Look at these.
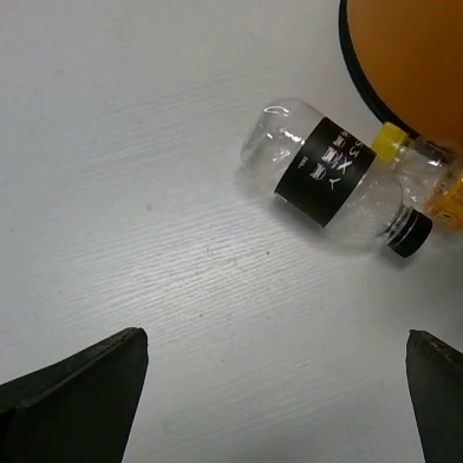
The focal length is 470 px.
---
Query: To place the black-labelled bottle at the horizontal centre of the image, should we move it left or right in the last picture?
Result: left
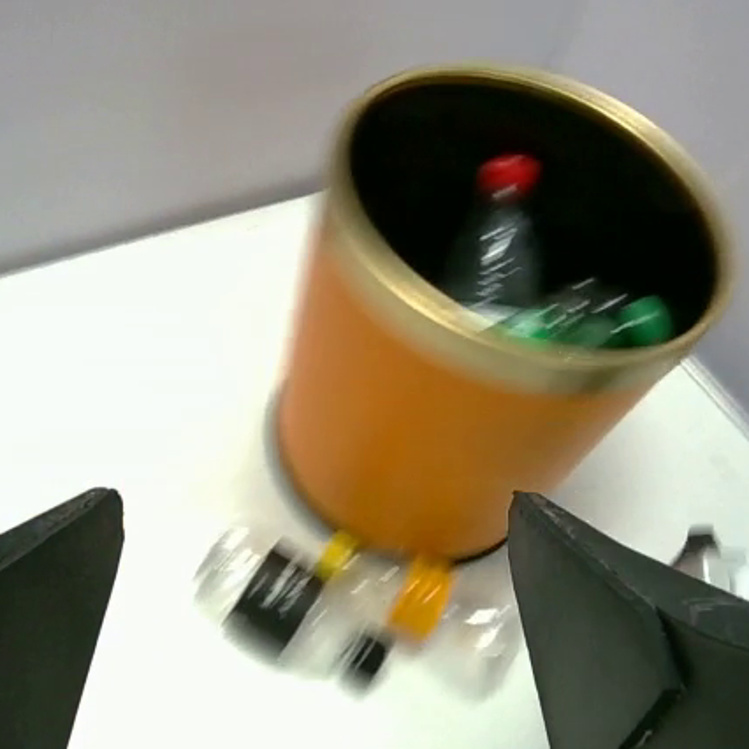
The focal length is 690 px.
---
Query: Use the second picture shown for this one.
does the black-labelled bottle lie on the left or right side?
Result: right
